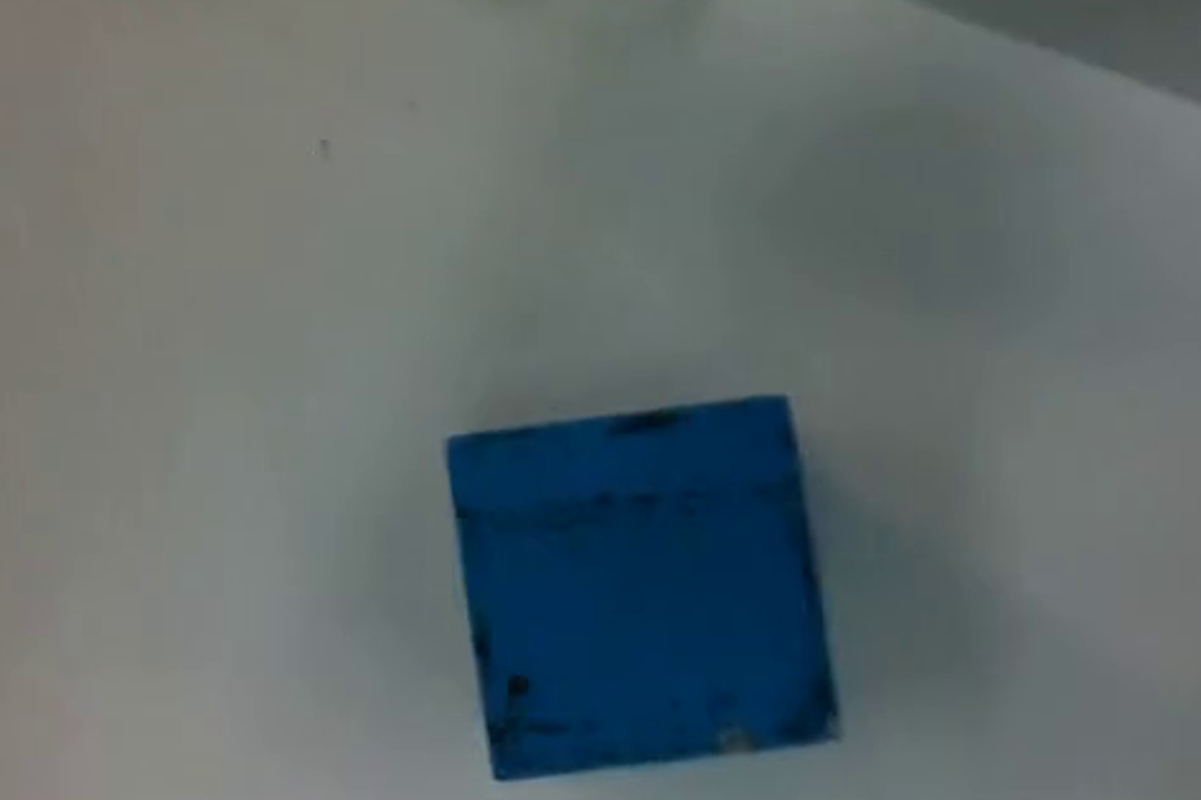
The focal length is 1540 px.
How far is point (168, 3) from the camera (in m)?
0.27
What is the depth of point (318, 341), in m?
0.26
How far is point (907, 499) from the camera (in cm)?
26.2
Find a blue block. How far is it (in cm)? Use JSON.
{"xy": [648, 628], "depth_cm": 21.1}
